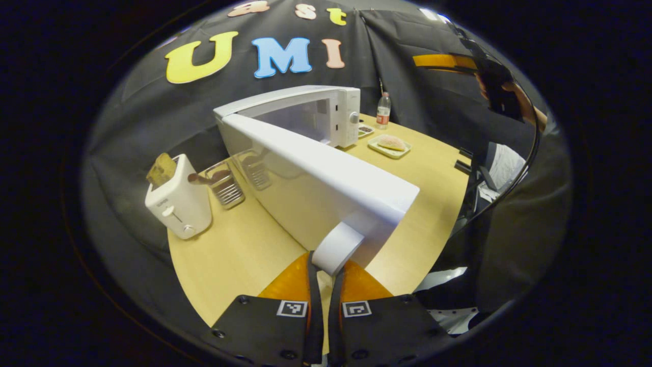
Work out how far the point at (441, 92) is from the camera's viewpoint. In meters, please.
0.802
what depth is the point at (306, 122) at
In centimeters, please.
56.4
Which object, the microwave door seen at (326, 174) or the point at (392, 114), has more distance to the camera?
point at (392, 114)
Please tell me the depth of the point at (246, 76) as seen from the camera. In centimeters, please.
51.5
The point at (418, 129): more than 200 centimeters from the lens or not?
Nope.
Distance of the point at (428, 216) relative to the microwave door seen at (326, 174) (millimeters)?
383
